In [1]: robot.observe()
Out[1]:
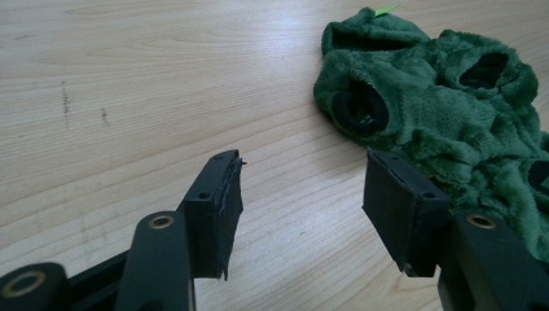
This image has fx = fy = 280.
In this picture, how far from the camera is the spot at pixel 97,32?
About 22.1 cm.
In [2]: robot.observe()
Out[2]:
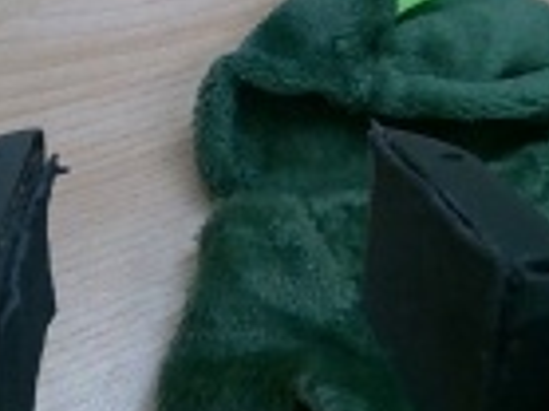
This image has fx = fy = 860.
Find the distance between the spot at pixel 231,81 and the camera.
About 18.8 cm.
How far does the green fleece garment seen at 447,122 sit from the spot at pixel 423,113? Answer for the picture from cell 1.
About 1.8 cm.
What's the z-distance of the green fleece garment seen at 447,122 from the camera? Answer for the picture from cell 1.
About 18.6 cm.
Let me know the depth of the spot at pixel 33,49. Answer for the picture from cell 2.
About 20.0 cm.
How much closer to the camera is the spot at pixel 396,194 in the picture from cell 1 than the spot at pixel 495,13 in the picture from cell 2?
12.8 cm.
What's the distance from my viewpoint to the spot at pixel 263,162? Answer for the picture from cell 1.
About 18.1 cm.
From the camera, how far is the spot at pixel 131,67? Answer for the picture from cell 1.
About 20.7 cm.
